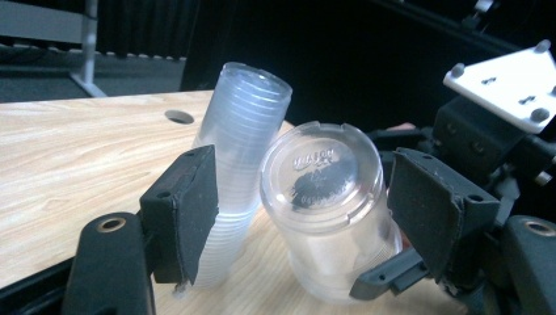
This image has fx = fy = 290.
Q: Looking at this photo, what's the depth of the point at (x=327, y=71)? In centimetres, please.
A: Roughly 116.0 cm
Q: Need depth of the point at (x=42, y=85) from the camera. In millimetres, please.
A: Roughly 1447 mm
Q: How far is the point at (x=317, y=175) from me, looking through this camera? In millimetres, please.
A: Roughly 111 mm
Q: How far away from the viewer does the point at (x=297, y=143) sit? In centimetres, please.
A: Roughly 12.3 cm
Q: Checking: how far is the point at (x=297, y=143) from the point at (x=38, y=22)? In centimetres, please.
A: Roughly 178.0 cm
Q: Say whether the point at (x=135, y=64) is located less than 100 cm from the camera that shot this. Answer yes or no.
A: No
